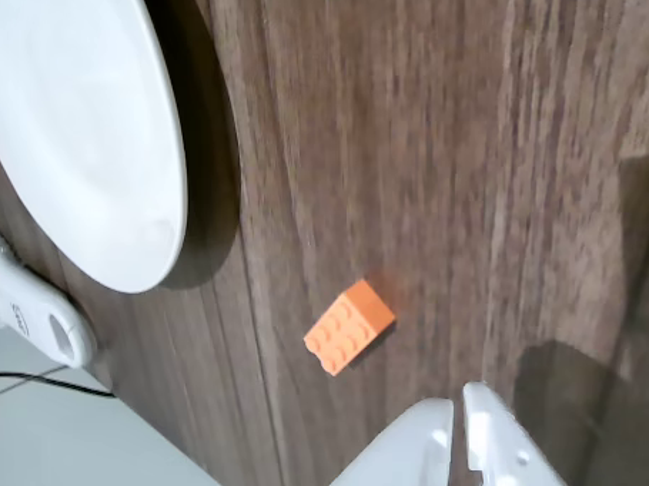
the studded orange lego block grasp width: 1.6 centimetres.
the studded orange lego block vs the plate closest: The studded orange lego block.
